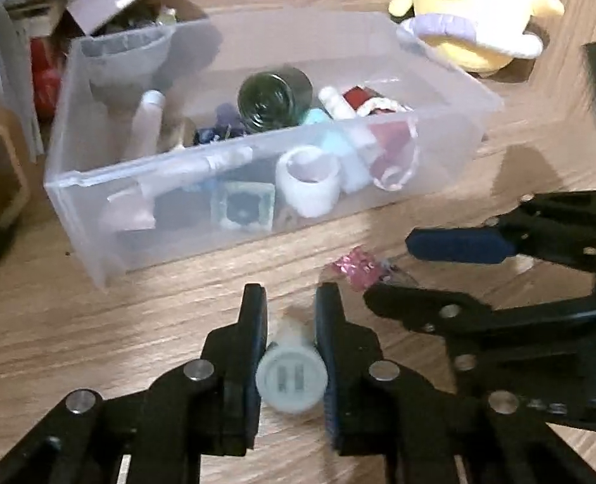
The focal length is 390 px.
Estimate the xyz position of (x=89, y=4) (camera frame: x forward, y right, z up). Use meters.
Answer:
(0.235, -0.168, 0.185)

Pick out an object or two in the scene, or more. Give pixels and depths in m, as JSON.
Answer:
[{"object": "bin", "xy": [168, 232], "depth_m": 0.183}, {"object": "charm", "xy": [355, 266], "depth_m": 0.218}, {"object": "pale tube", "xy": [293, 377], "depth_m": 0.082}]

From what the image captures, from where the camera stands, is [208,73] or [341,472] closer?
[341,472]

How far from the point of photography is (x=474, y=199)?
26.2 cm

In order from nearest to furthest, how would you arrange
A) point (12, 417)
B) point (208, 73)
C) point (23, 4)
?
point (12, 417), point (23, 4), point (208, 73)

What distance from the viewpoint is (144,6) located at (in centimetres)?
29.2

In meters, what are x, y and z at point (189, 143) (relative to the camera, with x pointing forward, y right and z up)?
(0.210, -0.062, 0.055)

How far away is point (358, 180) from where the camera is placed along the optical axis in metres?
0.213

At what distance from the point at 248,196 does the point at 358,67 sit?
8.61 inches

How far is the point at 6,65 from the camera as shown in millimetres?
181

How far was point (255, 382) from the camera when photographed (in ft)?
0.273

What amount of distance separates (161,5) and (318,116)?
0.735 feet

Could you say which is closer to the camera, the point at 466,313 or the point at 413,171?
the point at 466,313

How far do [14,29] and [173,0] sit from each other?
0.611 feet

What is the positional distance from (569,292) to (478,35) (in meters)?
0.254

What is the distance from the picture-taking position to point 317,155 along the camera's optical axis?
0.182m

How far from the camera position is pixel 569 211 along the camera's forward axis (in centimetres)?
15.8

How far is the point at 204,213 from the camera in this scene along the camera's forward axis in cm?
18.4
